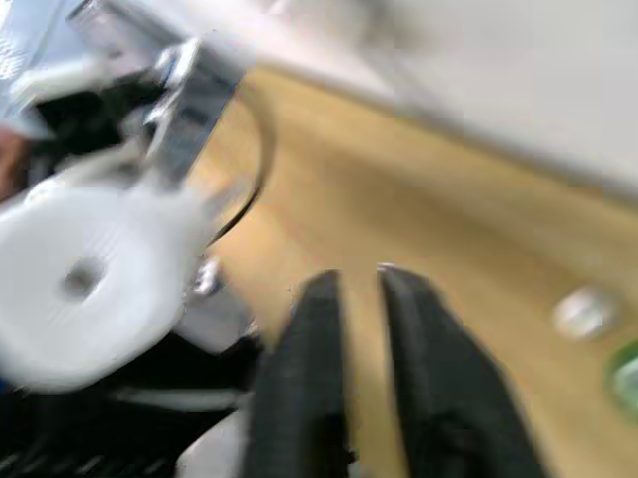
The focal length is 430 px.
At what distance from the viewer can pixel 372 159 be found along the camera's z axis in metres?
0.47

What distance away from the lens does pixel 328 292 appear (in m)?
0.08

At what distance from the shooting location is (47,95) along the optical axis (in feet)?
0.69

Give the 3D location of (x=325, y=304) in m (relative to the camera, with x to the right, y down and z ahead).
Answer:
(0.001, 0.012, 0.077)

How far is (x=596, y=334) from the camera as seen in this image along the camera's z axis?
27.4 cm

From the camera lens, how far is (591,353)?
273 mm

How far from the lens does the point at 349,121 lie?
517 millimetres

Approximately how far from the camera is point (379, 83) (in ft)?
1.45

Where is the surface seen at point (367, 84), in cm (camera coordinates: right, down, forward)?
(5.5, -17.3, 47.3)

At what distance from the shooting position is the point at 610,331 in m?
0.27

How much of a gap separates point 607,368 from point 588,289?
0.172 feet

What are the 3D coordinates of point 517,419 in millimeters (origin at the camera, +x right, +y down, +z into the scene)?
(30, 28, 64)

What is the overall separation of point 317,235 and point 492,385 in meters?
0.43

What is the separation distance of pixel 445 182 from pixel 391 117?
0.12 m

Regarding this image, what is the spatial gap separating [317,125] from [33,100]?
1.252 ft

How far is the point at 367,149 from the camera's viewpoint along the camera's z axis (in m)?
0.48

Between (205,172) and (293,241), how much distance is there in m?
0.29
